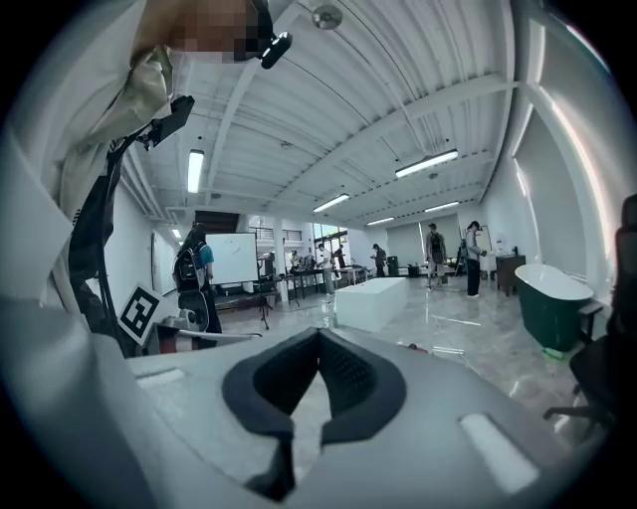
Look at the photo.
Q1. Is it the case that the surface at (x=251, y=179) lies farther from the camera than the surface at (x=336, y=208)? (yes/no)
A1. no

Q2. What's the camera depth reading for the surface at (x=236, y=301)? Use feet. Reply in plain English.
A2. Roughly 11 feet from the viewpoint.

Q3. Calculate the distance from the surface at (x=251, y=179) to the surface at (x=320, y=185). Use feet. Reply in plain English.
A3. Close to 5 feet.

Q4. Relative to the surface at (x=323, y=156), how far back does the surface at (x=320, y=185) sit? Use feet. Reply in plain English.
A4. Depth difference is 3 feet.

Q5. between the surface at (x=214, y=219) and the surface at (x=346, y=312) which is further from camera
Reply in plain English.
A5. The farther one is the surface at (x=214, y=219).

